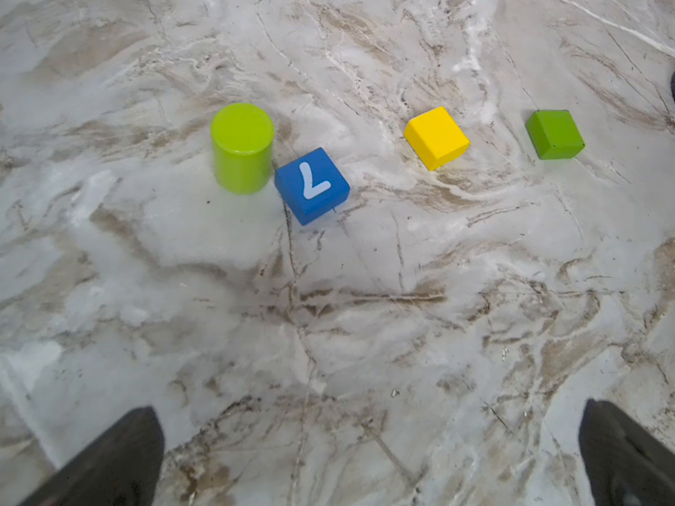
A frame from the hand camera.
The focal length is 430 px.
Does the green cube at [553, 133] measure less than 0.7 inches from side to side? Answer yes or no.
no
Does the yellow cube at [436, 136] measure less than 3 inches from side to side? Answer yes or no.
yes
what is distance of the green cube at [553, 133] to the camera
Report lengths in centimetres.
The camera is 29.3 centimetres from the green cube at [553, 133].
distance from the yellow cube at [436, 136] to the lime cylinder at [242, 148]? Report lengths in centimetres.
That's roughly 12.0 centimetres.
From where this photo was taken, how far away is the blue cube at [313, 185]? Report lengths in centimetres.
It's about 22.7 centimetres away.
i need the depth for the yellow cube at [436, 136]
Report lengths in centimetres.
Maybe 26.6 centimetres.
